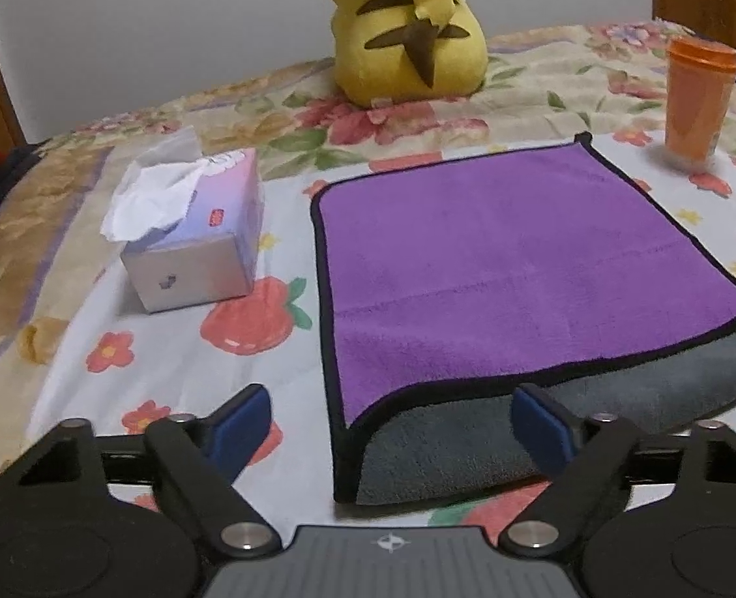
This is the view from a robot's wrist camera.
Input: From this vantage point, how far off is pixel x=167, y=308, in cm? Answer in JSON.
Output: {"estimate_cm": 34.8}
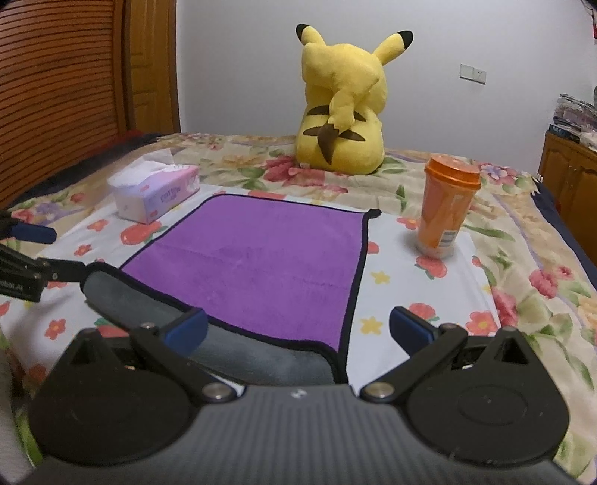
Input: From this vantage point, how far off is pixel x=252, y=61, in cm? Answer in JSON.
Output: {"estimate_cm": 147.0}
